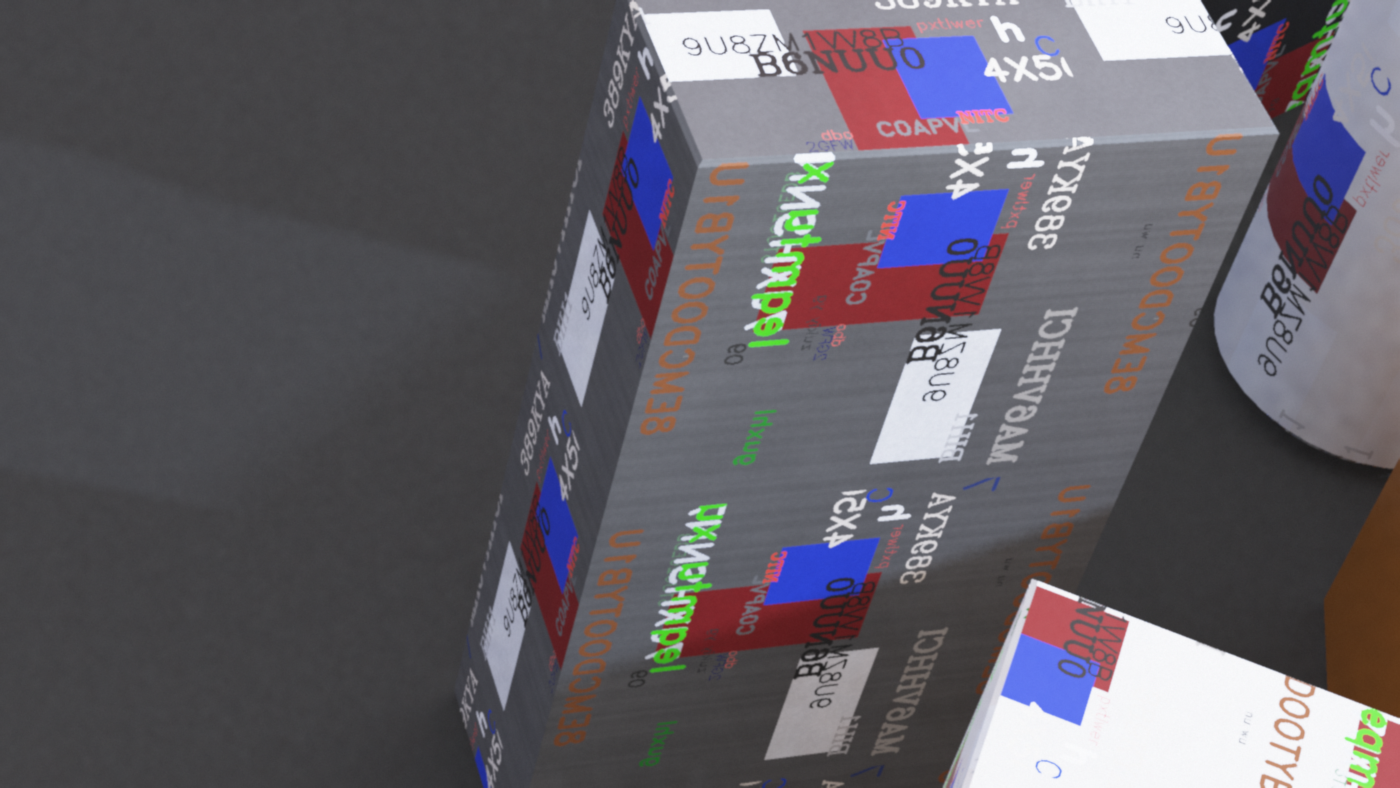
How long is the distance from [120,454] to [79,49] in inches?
4.65

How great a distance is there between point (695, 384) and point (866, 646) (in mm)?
85

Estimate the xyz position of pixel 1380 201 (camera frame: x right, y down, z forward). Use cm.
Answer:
(13.5, -3.8, 62.6)

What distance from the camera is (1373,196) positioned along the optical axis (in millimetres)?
627

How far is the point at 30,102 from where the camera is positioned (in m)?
0.67

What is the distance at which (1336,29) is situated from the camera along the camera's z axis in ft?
2.44

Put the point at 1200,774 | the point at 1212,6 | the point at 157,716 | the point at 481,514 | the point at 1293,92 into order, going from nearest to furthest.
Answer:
the point at 1200,774 < the point at 157,716 < the point at 481,514 < the point at 1212,6 < the point at 1293,92

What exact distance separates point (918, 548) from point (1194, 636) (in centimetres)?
12.8

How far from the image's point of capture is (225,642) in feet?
1.91

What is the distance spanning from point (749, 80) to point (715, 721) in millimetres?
136

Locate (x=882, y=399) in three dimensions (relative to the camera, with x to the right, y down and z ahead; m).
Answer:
(0.028, 0.001, 0.491)

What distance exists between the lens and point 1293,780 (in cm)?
38.7

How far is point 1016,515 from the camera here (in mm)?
525

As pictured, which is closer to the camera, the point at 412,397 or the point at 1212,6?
the point at 412,397

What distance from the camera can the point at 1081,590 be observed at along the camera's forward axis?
63.5 centimetres

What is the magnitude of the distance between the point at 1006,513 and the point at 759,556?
0.142 feet

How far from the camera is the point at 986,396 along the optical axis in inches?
19.61

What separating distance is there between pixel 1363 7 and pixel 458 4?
212 millimetres

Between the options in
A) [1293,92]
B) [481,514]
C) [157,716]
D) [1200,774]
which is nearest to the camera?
[1200,774]

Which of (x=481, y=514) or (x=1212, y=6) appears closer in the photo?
(x=481, y=514)

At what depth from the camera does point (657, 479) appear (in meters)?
0.49

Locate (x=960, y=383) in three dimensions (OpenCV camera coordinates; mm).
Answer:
(41, -2, 494)
